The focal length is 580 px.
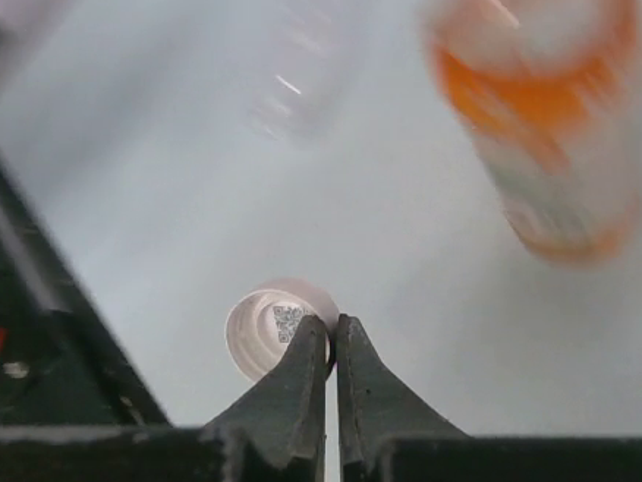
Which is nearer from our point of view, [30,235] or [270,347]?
[270,347]

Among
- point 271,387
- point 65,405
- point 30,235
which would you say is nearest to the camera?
point 271,387

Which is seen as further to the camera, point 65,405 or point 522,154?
point 65,405

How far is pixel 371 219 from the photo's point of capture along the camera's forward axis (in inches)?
15.36

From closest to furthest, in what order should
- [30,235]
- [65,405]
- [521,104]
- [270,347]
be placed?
1. [270,347]
2. [521,104]
3. [65,405]
4. [30,235]

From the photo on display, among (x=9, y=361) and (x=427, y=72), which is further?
(x=9, y=361)

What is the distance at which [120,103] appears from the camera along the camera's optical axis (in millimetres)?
570

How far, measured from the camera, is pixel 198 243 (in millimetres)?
454

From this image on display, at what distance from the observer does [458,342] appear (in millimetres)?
332

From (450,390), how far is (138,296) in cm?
26.4

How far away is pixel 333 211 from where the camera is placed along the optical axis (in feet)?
1.334

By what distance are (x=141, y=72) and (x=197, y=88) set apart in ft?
0.283

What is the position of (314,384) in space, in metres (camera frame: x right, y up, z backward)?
(-0.001, -0.024, -0.097)

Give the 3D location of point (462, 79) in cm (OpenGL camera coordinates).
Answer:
(4.7, 5.3, -19.0)

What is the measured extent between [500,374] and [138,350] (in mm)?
272

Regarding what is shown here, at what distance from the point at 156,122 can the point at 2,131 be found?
23.9 centimetres

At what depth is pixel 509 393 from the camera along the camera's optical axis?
308mm

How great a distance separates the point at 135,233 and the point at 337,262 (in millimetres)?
198

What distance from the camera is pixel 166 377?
420mm

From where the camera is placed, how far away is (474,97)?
19.0cm

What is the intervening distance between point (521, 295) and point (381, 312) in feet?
0.281

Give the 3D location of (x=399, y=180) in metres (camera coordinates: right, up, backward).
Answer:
(0.054, 0.041, -0.392)

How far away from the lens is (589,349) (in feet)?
0.978
